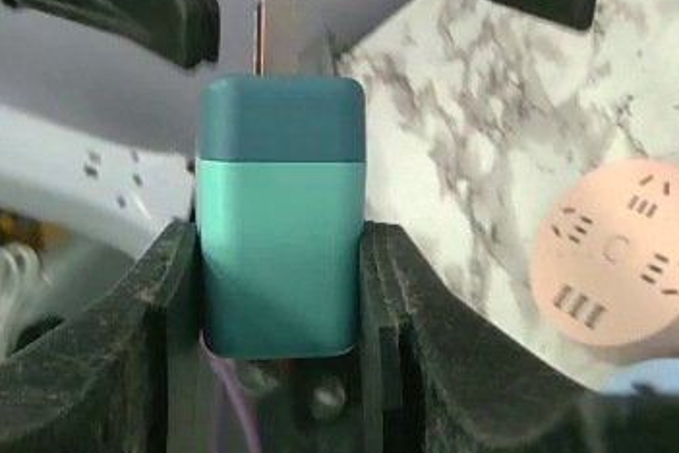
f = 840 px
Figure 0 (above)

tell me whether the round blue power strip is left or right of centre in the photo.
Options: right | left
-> right
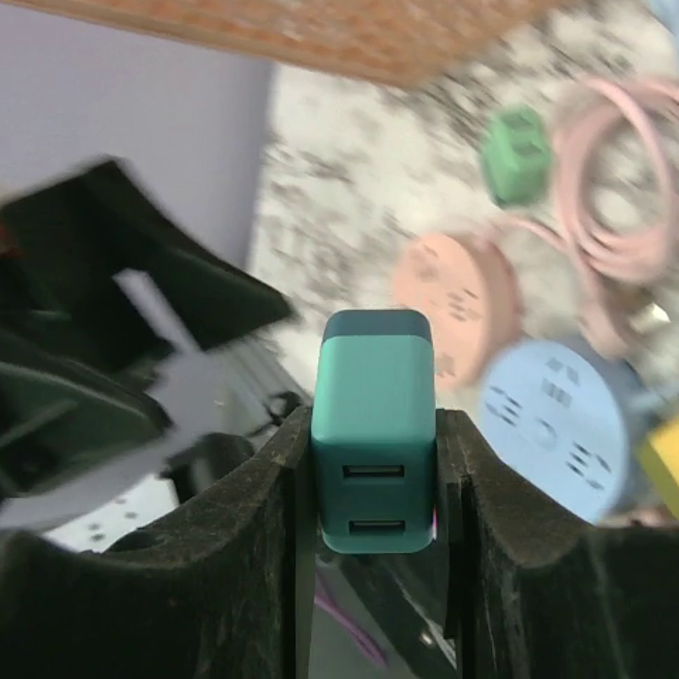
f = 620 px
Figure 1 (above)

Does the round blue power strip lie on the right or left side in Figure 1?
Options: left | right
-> right
